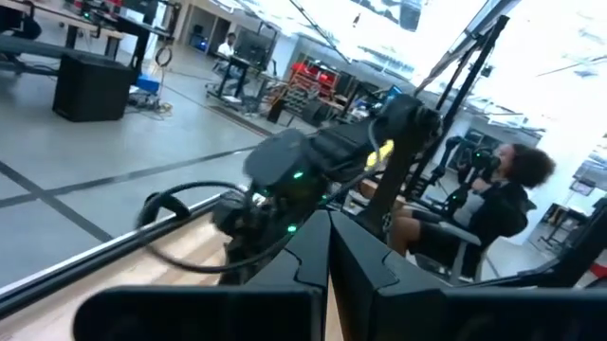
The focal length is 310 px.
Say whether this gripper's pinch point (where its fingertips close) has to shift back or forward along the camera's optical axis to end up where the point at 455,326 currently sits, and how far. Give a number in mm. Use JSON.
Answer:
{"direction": "back", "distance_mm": 73}

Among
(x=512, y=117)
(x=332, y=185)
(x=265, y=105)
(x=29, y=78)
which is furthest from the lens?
(x=265, y=105)

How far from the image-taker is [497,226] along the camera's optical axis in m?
1.76

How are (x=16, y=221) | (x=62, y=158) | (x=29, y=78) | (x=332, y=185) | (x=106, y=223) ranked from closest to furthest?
(x=332, y=185) → (x=16, y=221) → (x=106, y=223) → (x=62, y=158) → (x=29, y=78)

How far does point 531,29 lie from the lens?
3.85 m

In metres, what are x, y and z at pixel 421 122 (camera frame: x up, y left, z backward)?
(0.075, -0.173, -0.456)

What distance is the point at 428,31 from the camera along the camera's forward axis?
4546 mm

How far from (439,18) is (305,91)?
7.371 feet

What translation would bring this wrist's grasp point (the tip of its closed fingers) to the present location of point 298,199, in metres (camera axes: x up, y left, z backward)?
(-0.011, 0.018, -0.245)

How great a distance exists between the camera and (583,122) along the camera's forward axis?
3947 mm

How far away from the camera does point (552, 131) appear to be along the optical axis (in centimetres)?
411.3

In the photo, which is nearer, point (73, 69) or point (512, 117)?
point (73, 69)

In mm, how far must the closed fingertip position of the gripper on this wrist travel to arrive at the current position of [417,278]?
50

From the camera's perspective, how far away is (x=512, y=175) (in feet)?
5.69

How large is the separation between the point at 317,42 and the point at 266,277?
5.45m

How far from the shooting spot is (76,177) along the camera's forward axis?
2.10m

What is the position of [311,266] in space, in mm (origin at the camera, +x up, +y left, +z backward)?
(-20, -1, -66)

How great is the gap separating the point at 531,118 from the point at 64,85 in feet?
18.44

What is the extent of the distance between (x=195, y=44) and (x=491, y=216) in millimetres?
5445

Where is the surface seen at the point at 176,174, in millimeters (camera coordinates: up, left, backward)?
(-14, 1152, -2746)

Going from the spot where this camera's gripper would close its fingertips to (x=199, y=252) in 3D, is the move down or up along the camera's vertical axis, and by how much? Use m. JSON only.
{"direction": "down", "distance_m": 0.134}

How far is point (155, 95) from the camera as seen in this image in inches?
159.41

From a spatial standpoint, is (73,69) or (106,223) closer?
(106,223)

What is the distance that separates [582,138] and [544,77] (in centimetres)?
94.2

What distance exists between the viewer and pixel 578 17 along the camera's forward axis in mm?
3432

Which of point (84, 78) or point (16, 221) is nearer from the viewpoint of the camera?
point (16, 221)

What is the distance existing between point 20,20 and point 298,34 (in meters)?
3.52
